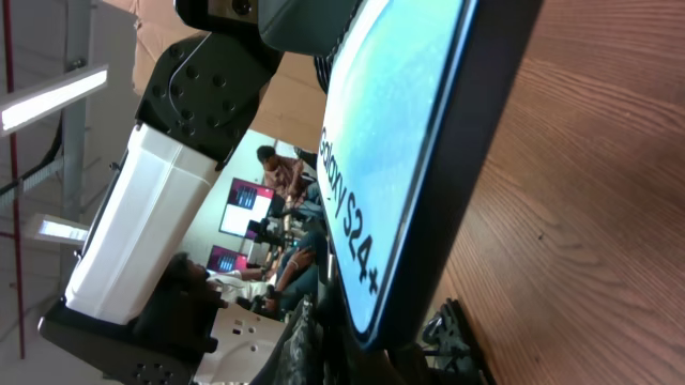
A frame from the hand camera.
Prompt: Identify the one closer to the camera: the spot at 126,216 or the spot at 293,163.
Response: spot at 126,216

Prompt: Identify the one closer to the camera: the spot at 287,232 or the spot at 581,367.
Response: spot at 581,367

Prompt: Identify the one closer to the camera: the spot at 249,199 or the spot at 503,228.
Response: spot at 503,228

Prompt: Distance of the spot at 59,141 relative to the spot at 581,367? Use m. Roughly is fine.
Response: 3.8

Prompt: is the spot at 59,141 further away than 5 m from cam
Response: No.

